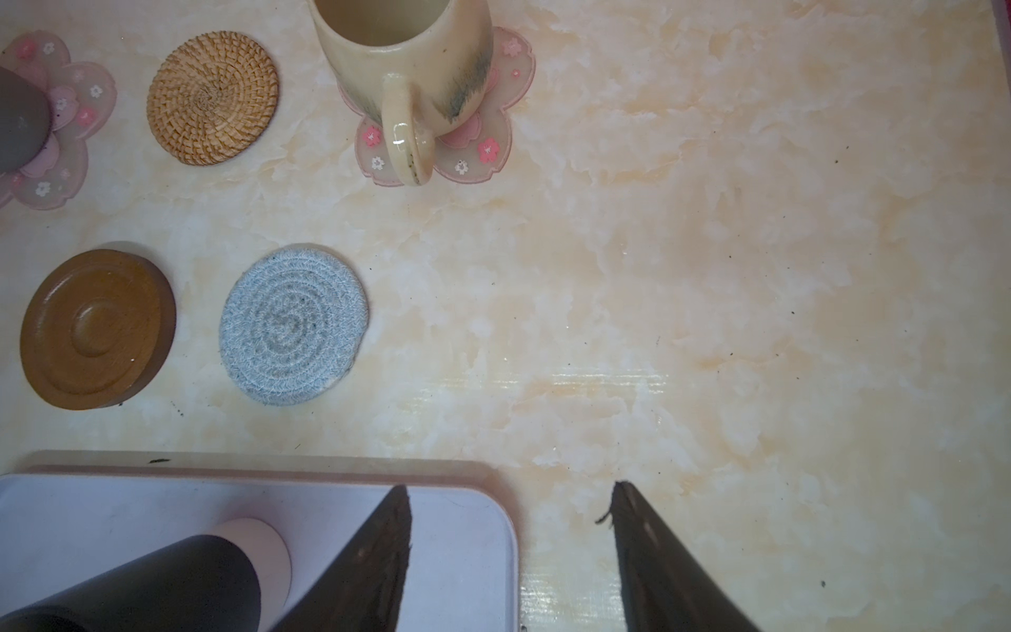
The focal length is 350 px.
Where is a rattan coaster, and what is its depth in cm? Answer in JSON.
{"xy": [212, 95], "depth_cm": 28.2}
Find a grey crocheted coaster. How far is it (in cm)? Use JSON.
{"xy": [296, 308], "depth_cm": 25.3}
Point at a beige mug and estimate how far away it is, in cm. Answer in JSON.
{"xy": [408, 51], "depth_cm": 18.0}
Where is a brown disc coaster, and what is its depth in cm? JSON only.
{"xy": [100, 317], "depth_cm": 26.3}
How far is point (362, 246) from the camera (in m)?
0.262
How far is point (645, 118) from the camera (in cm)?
26.0
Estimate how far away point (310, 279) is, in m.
0.255
